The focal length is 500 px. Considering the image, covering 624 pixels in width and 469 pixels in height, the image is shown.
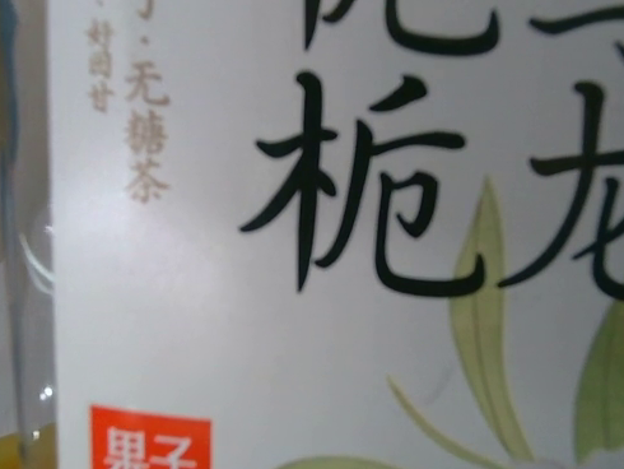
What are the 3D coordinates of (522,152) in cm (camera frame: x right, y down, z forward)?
(1.6, -0.6, 3.8)

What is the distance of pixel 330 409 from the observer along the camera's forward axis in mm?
39

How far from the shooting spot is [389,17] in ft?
0.123

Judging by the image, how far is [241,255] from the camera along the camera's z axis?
0.127 feet

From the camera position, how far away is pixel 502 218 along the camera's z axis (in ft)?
0.127

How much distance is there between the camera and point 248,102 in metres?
0.038

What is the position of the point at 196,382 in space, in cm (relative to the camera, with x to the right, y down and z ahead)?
(-0.9, 1.2, 3.9)

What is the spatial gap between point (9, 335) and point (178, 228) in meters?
0.557

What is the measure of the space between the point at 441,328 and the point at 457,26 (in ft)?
0.076

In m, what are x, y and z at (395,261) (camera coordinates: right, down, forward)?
(0.007, 0.002, 0.039)

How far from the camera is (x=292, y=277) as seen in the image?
39 millimetres

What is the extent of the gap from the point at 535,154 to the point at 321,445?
0.093 ft

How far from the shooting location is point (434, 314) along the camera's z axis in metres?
0.039

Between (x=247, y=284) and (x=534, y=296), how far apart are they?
2.3 cm

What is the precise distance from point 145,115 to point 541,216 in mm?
32

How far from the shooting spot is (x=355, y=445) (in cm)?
3.9

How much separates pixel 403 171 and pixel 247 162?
0.012 metres

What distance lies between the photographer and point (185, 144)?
0.038 m
